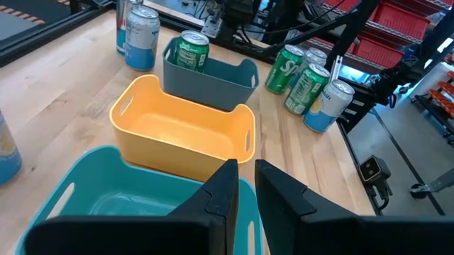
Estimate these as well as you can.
**Operator here: in the gripper camera, should I jog up or down to aim at the green Sprite can seen at <193, 42>?**
up

**how much left or right till im lined up with the blue can seen at <10, 156>
[m]**
left 0.26 m

**Is the green Sprite can seen at <193, 42> left or right of the gripper, and by how much (m)?**
left 0.08 m

